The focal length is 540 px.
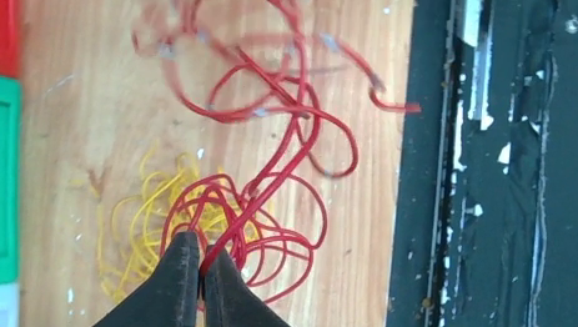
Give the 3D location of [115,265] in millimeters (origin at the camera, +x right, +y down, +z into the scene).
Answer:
(-113, 66, 336)

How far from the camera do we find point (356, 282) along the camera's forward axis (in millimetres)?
373

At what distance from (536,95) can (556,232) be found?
0.320ft

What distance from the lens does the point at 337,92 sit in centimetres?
38.1

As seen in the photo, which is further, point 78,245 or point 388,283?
point 388,283

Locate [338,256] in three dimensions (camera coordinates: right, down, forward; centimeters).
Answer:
(3.2, 6.3, 37.2)

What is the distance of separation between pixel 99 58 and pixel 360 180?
19.4cm

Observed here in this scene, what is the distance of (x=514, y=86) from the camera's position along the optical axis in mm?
412

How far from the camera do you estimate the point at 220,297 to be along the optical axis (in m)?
0.098

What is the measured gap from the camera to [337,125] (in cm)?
37.9

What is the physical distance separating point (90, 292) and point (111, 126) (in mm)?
109

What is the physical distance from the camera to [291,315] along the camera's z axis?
14.22 inches

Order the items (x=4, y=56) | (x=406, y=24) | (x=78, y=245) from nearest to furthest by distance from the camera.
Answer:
(x=4, y=56) < (x=78, y=245) < (x=406, y=24)

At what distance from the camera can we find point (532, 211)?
405 mm

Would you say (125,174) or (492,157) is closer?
(125,174)

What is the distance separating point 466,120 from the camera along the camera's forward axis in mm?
403

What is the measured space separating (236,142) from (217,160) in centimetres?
1.7

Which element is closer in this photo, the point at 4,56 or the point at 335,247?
the point at 4,56

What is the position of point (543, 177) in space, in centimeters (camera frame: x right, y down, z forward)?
(17.5, 1.1, 40.6)

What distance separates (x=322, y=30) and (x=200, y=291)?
30.0cm

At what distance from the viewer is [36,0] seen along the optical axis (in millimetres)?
338

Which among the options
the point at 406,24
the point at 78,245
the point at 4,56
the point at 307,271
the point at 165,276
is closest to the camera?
the point at 165,276

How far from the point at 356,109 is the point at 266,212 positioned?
0.095 metres
